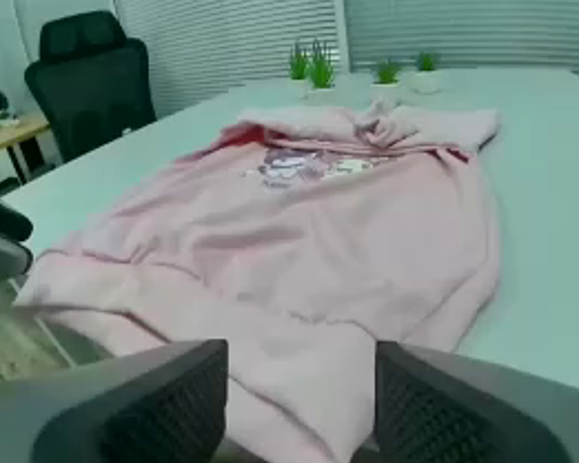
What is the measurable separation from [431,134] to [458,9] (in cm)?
77.6

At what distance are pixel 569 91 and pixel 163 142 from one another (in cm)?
81.8

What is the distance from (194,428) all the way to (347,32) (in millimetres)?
1169

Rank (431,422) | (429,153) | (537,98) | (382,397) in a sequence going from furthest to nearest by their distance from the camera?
1. (537,98)
2. (429,153)
3. (382,397)
4. (431,422)

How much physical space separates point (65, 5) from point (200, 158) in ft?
6.181

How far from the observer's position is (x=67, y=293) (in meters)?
0.233

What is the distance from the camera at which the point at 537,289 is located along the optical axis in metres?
0.188

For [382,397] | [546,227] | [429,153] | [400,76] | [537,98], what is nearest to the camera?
[382,397]

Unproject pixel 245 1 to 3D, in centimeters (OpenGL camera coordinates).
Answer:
(-17.0, 84.5, -105.8)

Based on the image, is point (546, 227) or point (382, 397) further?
point (546, 227)

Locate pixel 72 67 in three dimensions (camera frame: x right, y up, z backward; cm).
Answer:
(-89.8, 64.3, -113.1)

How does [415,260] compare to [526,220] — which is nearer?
[415,260]

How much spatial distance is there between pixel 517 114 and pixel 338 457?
54.5cm

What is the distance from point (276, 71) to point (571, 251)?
3.875 feet

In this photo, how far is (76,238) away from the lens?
0.289 m

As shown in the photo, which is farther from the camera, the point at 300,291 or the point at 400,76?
the point at 400,76

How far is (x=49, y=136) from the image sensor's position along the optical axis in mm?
1450

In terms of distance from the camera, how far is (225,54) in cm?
121.9

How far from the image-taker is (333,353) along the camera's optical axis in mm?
160

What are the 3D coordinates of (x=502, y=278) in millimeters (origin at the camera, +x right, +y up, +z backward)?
(140, -34, -202)

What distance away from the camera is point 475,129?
1.263 ft

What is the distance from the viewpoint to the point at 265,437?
14.5 cm

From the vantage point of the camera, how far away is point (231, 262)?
249 mm
